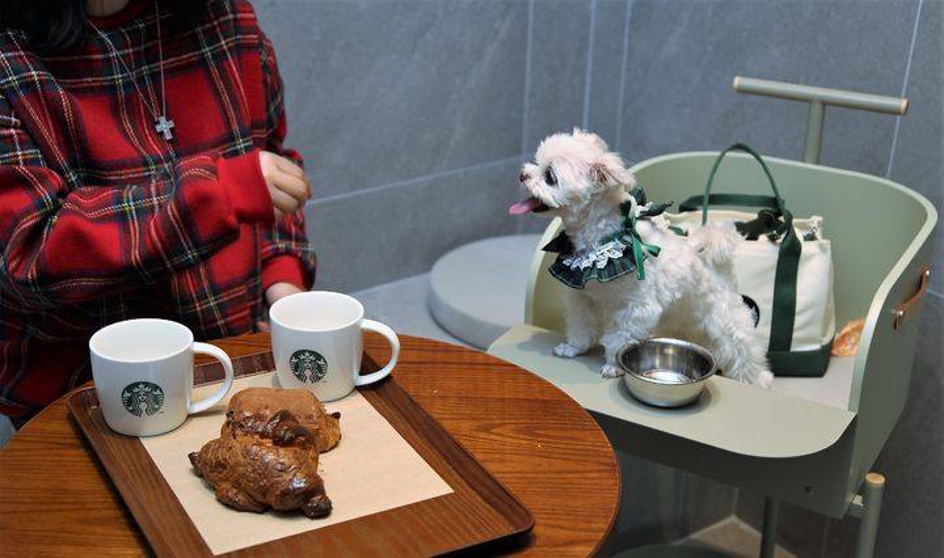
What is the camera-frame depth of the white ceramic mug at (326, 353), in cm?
85.9
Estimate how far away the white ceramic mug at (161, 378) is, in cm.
79.5
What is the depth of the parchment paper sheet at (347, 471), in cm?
74.3
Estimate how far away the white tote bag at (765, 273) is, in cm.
125.7
